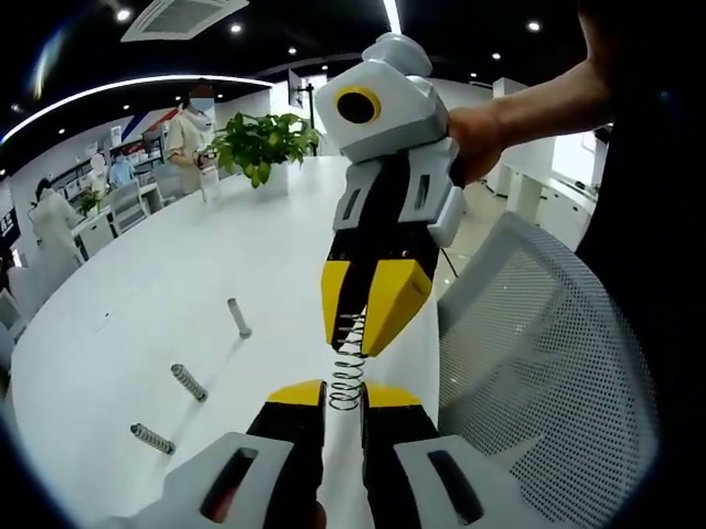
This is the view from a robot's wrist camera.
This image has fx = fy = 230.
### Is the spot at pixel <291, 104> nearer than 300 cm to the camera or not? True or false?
True

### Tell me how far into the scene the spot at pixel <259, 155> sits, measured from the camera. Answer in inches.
Around 25.4 in

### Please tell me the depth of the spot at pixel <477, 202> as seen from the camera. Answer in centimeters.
Around 328.7 cm

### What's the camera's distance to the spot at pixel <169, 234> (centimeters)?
Around 58.2 cm

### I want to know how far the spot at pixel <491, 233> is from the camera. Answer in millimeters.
Around 254 mm

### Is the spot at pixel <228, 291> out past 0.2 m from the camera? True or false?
True

